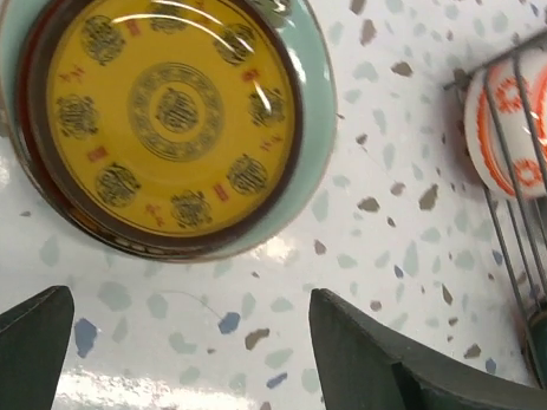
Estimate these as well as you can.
Q1. need width of the yellow plate seen at column 162, row 90
I need it in cm.
A1. 15.1 centimetres

Q2. distance camera the yellow plate seen at column 162, row 90
I need it in cm.
A2. 25.2 centimetres

